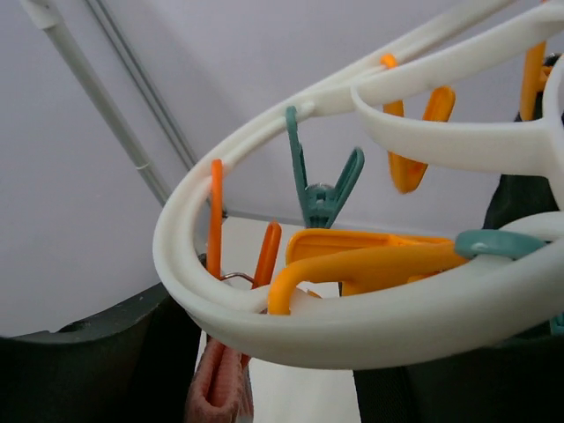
the spot at (47, 211) camera depth ... 67.0cm
the spot at (377, 14) distance from lens ... 47.0cm
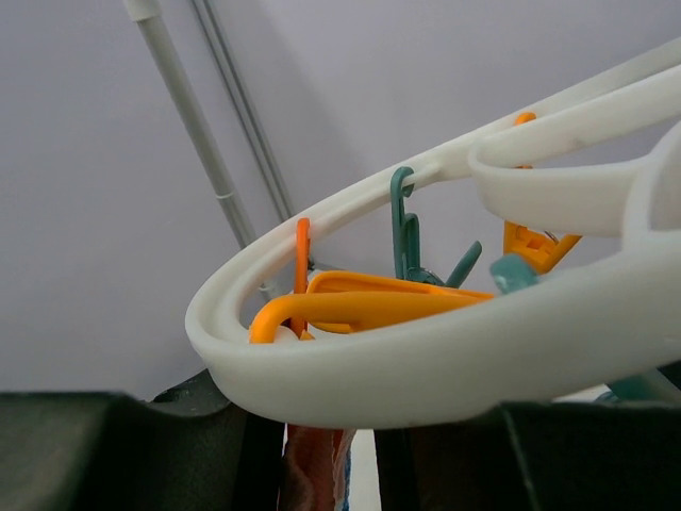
the spot at (278, 76) camera depth ... 73.1cm
the spot at (462, 464) distance from lens ... 3.1cm
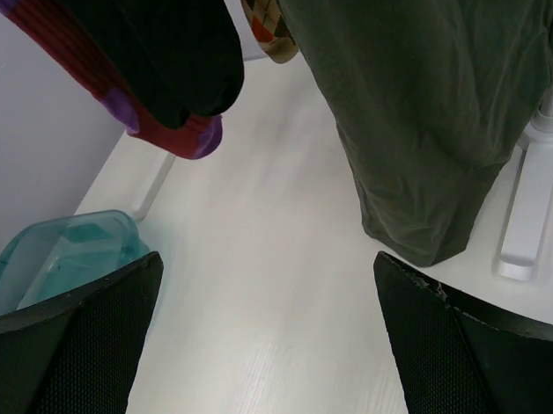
the spot at (506, 75) camera depth ... 26.4cm
the spot at (541, 229) distance from lens ... 32.9cm
